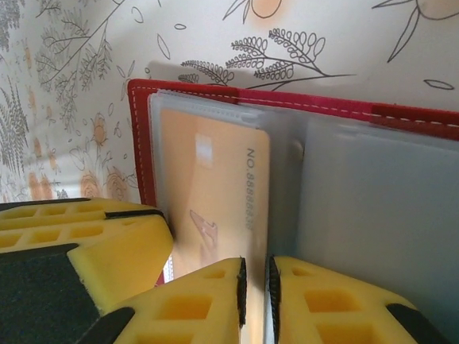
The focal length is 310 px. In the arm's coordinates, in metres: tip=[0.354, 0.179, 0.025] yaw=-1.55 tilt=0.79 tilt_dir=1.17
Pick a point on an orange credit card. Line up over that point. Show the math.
Orange credit card: at (214, 178)
Going straight down, the gripper lands at: (258, 271)
Error right in the picture ~ -0.017 m
Error up in the picture ~ 0.027 m
Picture right, in the arm's axes = (cos(yaw), sin(yaw)) = (cos(-1.55), sin(-1.55)) = (0.021, -1.000)
Picture up, in the arm's axes = (-sin(yaw), cos(yaw)) = (1.000, 0.021)
Move = error right * picture right + error up * picture up = -0.017 * (0.021, -1.000) + 0.027 * (1.000, 0.021) = (0.027, 0.018) m
Target = tip + move = (0.354, 0.179) + (0.027, 0.018) = (0.381, 0.197) m
Length of the move = sqrt(0.027**2 + 0.018**2) = 0.032 m
Lined up before the move (within 0.02 m)? 0.032 >= 0.02, so no
